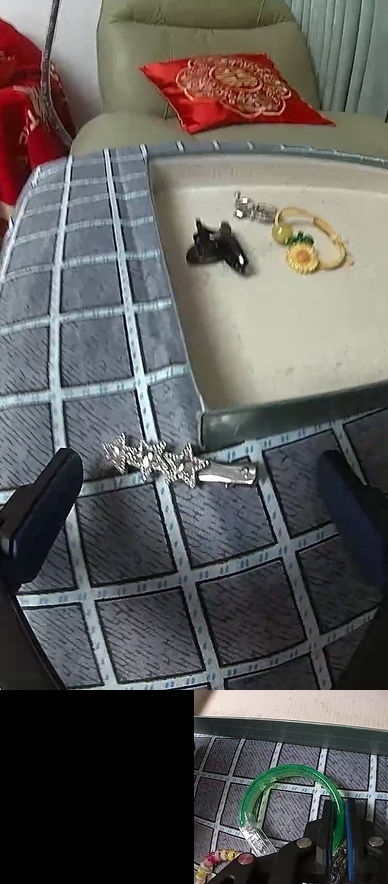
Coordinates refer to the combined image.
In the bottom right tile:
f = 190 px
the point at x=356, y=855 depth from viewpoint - 6.8 cm
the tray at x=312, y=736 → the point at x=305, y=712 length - 4.0 cm
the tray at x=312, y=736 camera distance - 13.2 cm
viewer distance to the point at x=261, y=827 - 14.0 cm
